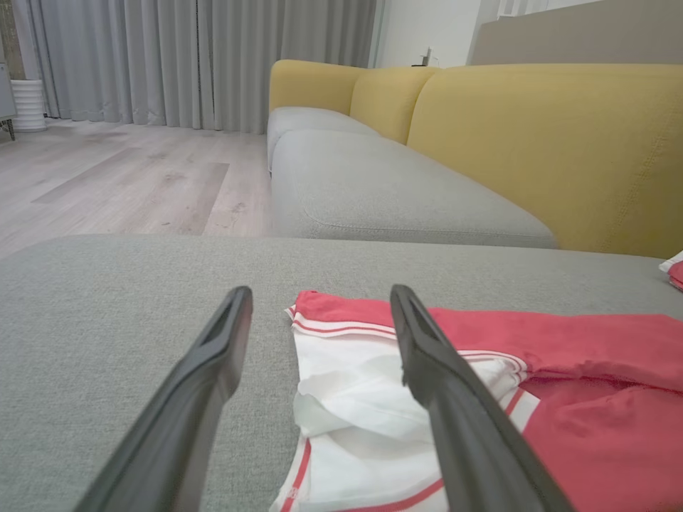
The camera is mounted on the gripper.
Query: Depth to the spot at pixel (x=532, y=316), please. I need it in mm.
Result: 295 mm.
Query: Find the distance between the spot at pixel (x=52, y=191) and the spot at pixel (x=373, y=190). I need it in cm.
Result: 156.6 cm.
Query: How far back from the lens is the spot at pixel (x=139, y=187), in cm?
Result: 165.5 cm.
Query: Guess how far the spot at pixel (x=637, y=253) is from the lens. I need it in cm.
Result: 70.0 cm.
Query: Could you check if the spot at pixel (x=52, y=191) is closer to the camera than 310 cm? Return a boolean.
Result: True
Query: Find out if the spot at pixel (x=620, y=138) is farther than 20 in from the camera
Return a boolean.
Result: True
